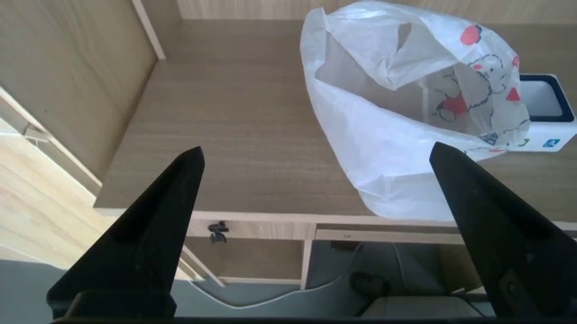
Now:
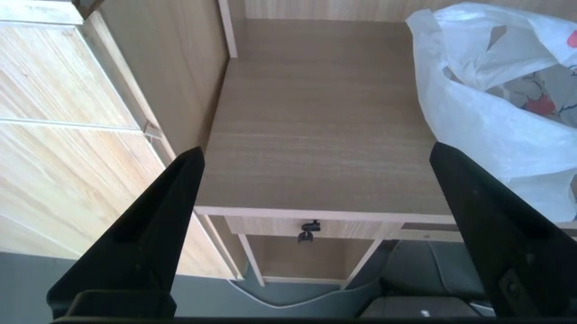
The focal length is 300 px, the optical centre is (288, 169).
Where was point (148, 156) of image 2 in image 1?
[40, 158]
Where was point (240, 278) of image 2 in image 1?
[200, 279]
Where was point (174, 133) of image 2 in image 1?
[71, 135]
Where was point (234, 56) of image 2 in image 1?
[162, 57]
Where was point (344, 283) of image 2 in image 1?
[302, 282]
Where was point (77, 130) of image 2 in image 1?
out of view
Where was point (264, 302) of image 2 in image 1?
[224, 303]
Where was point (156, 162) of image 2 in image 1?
[51, 164]
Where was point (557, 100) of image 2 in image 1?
[467, 98]
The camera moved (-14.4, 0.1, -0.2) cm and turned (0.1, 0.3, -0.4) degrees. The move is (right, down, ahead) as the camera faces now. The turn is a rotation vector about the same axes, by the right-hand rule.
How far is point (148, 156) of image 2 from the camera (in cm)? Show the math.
Same point in image 1: (40, 158)
Lens distortion: small
With the camera's turn undone = (40, 158) rotated by (-0.1, -0.3, 0.4) degrees = (37, 157)
Disparity in x = 37 - 148 = -111 px
Pixels from centre = 37 - 288 = -251 px
Depth = (focal length × move right - pixels from centre × move ahead) / disparity = (300 × (-14.4) - (-251) × (-0.2)) / (-111) = (-4320 - 50.2) / (-111) = -4370.2 / (-111) = 39.4 cm
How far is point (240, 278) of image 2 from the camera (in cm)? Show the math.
Same point in image 1: (200, 279)
Lens distortion: small
With the camera's turn undone = (200, 279) rotated by (-0.1, -0.3, 0.4) degrees = (197, 279)
Disparity in x = 197 - 240 = -43 px
Pixels from centre = 197 - 288 = -91 px
Depth = (focal length × move right - pixels from centre × move ahead) / disparity = (300 × (-14.4) - (-91) × (-0.2)) / (-43) = (-4320 - 18.2) / (-43) = -4338.2 / (-43) = 100.9 cm
